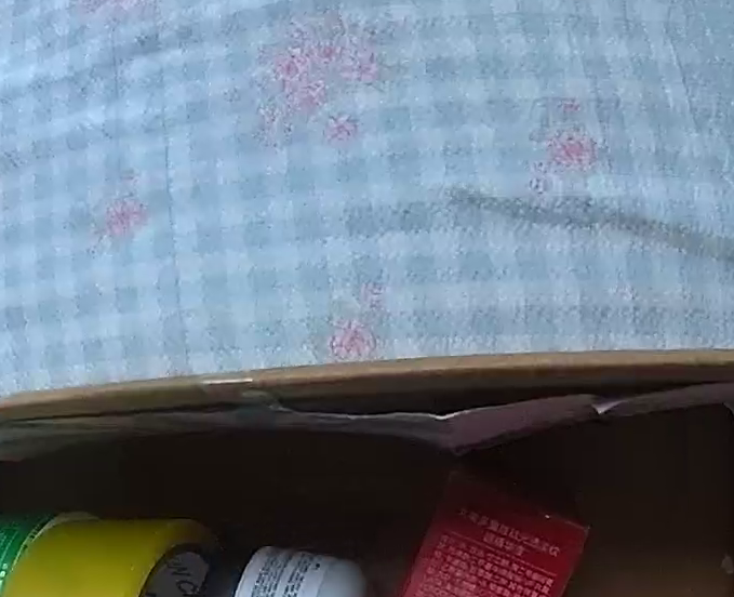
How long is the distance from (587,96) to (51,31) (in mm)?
216

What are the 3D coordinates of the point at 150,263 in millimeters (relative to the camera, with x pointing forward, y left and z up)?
(228, 75, 14)

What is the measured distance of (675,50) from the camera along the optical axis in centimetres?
20.4

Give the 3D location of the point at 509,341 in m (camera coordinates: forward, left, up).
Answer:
(0.202, -0.044, -0.012)

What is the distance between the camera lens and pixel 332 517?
199 mm

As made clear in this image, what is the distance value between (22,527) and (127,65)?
7.02 inches

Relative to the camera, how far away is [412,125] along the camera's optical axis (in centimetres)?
21.6

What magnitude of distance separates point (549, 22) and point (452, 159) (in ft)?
0.21

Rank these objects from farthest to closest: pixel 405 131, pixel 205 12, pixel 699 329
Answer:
pixel 205 12
pixel 405 131
pixel 699 329

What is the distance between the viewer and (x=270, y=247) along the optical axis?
0.22 meters

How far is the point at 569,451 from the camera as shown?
0.19 metres

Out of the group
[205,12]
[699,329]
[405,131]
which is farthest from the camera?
[205,12]

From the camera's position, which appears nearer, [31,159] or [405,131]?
[405,131]

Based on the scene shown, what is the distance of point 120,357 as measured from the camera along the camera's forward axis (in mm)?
225

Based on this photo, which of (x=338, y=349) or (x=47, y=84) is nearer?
(x=338, y=349)

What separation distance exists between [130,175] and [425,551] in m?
0.17

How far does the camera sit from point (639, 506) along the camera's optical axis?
0.603 feet

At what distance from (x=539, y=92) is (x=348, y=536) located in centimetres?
15.8

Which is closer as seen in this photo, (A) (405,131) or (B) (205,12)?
(A) (405,131)

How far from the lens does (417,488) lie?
0.20 metres

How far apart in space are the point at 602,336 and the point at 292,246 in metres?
0.10

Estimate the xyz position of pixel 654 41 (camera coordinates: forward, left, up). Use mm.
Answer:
(205, -100, 95)

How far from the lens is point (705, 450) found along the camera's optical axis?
182 mm
